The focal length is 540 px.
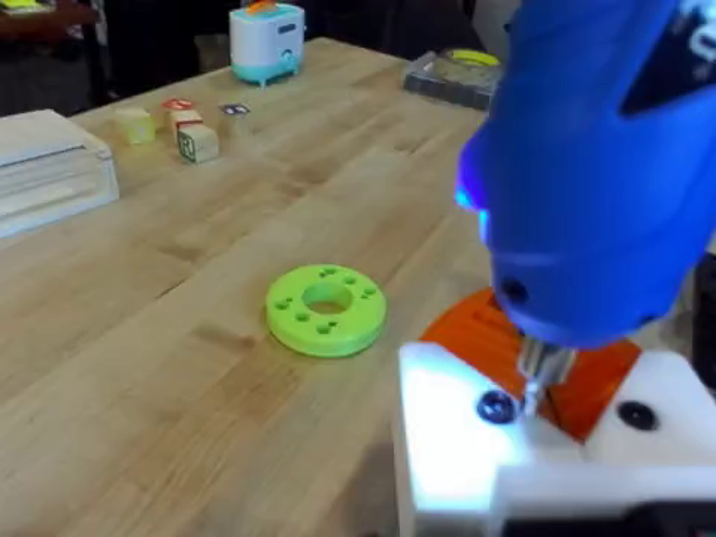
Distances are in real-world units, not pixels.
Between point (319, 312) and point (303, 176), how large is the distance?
0.224 m

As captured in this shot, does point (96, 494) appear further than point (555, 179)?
Yes

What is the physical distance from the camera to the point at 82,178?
0.504 metres

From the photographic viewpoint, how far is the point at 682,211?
8.8cm

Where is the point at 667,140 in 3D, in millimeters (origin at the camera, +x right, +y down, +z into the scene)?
(48, -20, 83)

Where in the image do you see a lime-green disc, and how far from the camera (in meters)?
(327,311), 0.420 meters

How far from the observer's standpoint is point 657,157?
8.4 centimetres

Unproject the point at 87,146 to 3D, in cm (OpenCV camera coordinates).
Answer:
(-24.1, -10.8, 49.5)

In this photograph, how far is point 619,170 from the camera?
0.282ft

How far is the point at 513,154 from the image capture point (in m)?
0.096

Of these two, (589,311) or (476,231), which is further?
(476,231)

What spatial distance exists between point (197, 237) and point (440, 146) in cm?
35.3

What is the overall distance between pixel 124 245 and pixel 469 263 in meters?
0.300

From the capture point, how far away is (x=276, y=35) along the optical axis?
78.2 centimetres

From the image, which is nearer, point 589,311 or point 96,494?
point 589,311

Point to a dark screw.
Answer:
(497,406)

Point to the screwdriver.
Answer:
(606, 164)

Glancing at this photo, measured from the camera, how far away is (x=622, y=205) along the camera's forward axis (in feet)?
0.290

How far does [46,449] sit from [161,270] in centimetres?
16.8

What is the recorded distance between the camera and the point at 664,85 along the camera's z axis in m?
0.080
